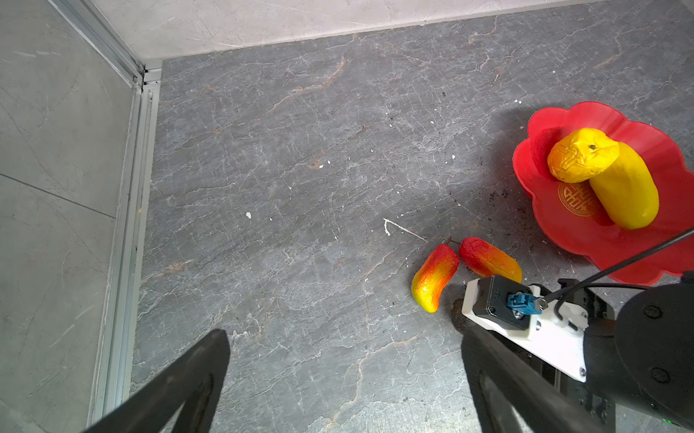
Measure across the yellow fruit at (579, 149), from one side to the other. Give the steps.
True size ≈ 6.3 cm
Edge pixels: (569, 135), (596, 174)
Apparent size = √((596 − 569)² + (174 − 135)²) = 47 px
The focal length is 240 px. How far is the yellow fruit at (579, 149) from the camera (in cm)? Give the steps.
Distance = focal length × true size / apparent size = 240 × 6.3 / 47 = 32.2 cm
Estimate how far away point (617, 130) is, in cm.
37.5
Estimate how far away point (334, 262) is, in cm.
34.2
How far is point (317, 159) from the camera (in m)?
0.395
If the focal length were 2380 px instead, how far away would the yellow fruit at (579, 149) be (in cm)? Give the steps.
Distance = focal length × true size / apparent size = 2380 × 6.3 / 47 = 319.0 cm
